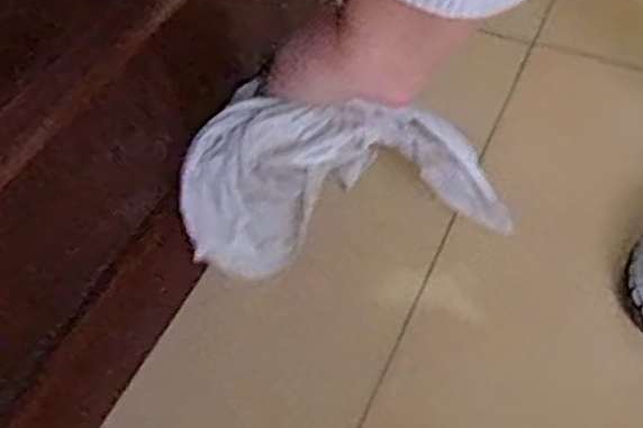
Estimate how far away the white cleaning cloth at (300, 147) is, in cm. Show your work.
Edges: (180, 206), (475, 151)
Physical size ≈ 16.8 cm
Apparent size = √((475 - 180)² + (206 - 151)²) = 300 px
Focal length ≈ 850 px
Distance from the camera = focal length × physical size / apparent size = 850 × 16.8 / 300 = 47.6 cm
